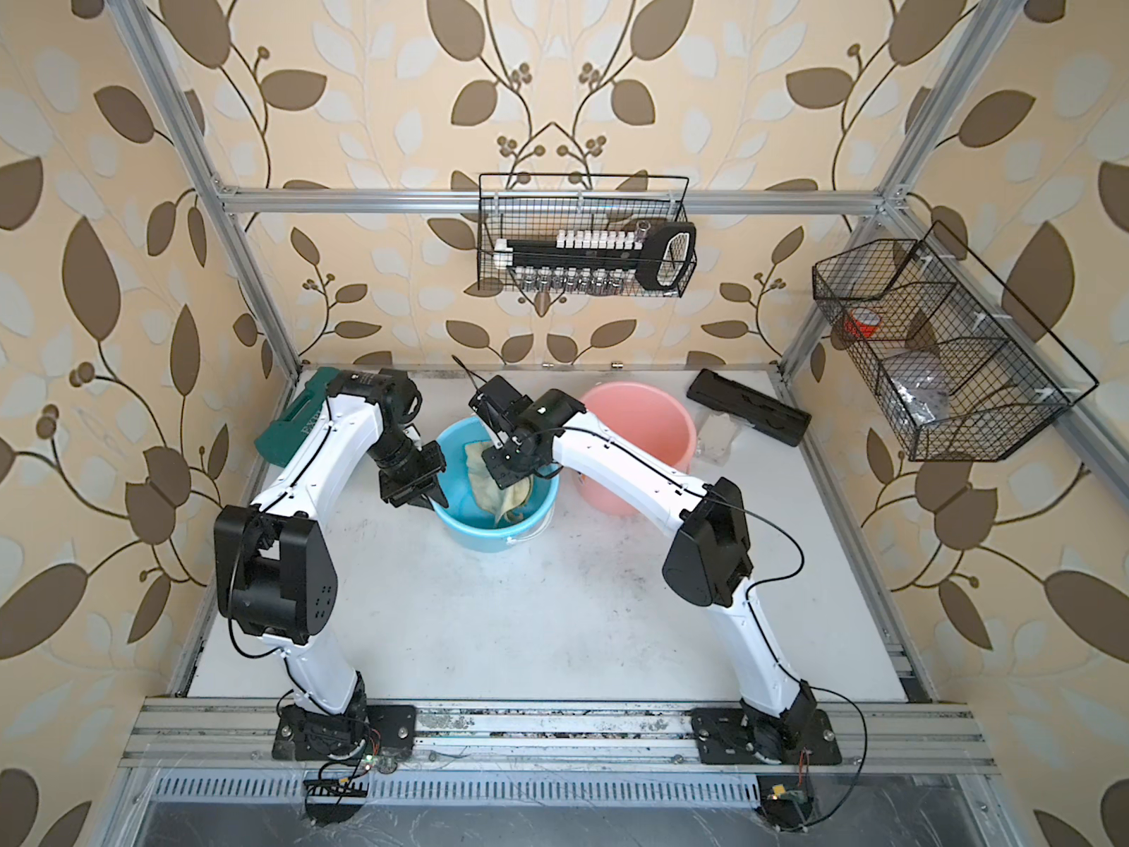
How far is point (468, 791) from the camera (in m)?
0.710
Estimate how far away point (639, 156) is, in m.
0.885
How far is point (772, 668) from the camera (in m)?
0.622
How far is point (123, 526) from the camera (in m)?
0.743
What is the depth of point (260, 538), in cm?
50.7
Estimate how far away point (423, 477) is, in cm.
73.4
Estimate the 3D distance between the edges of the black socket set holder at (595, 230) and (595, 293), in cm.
10.7
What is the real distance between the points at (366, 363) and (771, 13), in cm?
98.5
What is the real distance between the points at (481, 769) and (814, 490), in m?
0.790
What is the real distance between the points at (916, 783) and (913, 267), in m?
0.785
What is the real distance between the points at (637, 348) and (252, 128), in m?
0.870
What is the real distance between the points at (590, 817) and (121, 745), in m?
0.669
